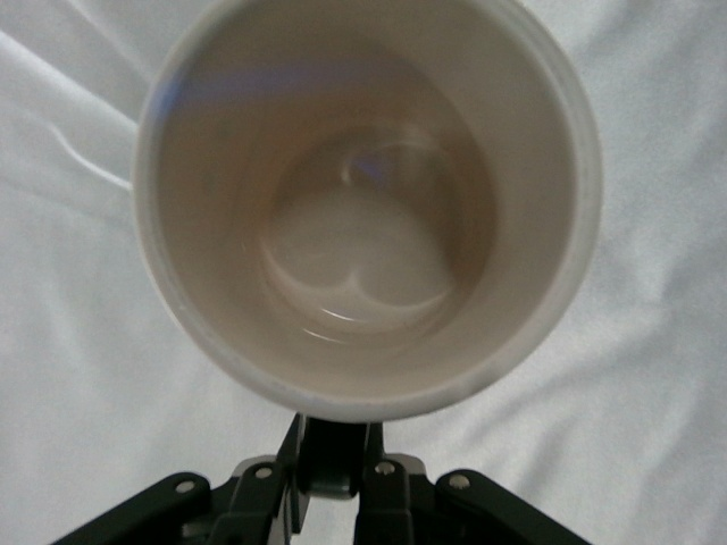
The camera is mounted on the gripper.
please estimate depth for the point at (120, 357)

7.8in

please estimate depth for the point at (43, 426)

7.9in

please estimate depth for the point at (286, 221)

6.3in

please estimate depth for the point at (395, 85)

5.2in

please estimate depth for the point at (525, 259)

6.0in

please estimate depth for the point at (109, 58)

7.5in

